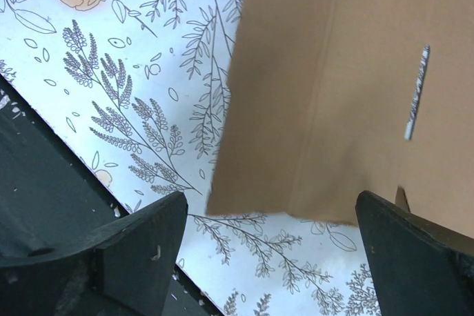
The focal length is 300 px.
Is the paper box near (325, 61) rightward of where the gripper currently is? Yes.
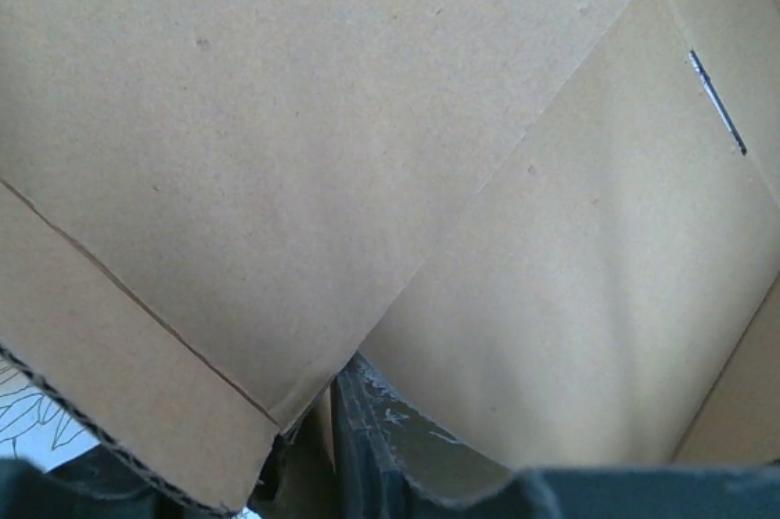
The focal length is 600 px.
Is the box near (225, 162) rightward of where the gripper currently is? No.
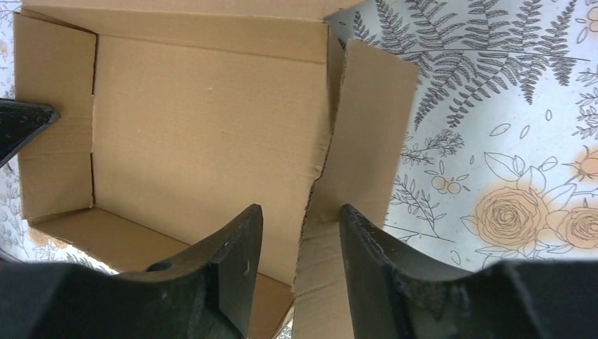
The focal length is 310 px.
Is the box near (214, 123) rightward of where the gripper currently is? No.
